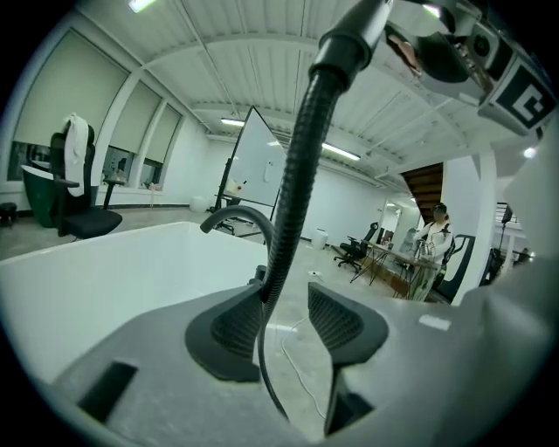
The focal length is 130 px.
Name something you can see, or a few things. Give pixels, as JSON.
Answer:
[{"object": "hose", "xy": [301, 167]}]

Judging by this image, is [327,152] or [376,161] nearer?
[376,161]

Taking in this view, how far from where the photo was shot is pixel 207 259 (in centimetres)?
86.7

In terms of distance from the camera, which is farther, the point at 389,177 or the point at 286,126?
the point at 389,177

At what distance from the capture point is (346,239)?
168.97 inches

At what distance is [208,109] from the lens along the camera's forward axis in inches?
93.34

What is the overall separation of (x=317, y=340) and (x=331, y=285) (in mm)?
1019

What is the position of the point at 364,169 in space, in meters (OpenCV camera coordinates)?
(2.727, -1.731, 3.879)

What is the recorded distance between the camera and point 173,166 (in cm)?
284.4

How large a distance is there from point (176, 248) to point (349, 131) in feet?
11.437

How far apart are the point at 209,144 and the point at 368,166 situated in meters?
5.343

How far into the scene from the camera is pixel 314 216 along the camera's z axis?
13.879ft

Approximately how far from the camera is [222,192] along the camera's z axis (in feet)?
3.466

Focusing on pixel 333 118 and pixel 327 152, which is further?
pixel 327 152

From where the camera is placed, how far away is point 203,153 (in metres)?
3.840

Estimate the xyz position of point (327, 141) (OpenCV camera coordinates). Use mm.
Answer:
(1175, -2095, 3089)

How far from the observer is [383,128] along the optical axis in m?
1.883

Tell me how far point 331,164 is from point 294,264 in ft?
10.371
